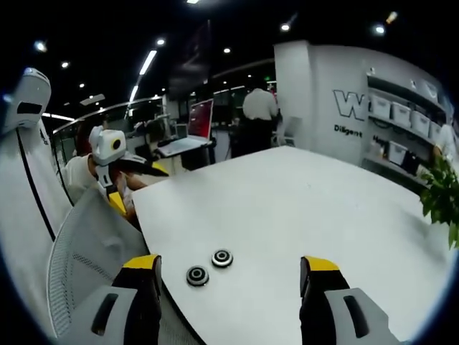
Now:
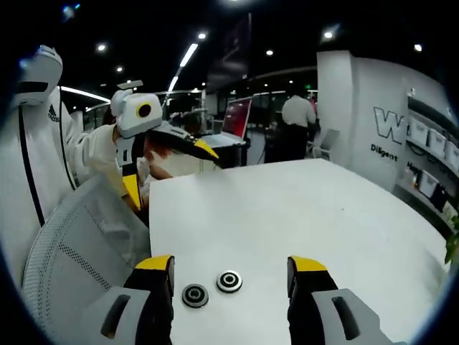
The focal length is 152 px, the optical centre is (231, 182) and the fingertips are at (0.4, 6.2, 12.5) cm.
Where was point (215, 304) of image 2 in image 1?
[214, 281]
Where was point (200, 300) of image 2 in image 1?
[202, 278]
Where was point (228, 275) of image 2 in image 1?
[220, 252]
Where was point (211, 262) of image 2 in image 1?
[203, 246]
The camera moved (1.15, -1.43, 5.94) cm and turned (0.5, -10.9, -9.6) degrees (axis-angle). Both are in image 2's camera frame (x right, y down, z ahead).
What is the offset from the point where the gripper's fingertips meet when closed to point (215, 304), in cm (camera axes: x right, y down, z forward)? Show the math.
Same point in image 1: (214, 281)
Lens distortion: too large to triangulate
Depth ≈ 18.5 cm
Right of the camera ≈ -2.6 cm
Down from the camera ≈ 19.5 cm
From the fingertips = (right, down, depth) − fingertips = (-2.6, 19.5, 18.5) − (0.4, 6.2, 12.5) = (-3.0, 13.3, 6.0) cm
Is that point where the fingertips would close? no
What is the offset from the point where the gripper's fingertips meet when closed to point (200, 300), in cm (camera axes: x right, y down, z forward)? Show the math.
Same point in image 1: (202, 278)
Lens distortion: too large to triangulate
Depth ≈ 17.5 cm
Right of the camera ≈ -4.7 cm
Down from the camera ≈ 17.9 cm
From the fingertips = (right, down, depth) − fingertips = (-4.7, 17.9, 17.5) − (0.4, 6.2, 12.5) = (-5.1, 11.7, 5.0) cm
Is that point where the fingertips would close? no
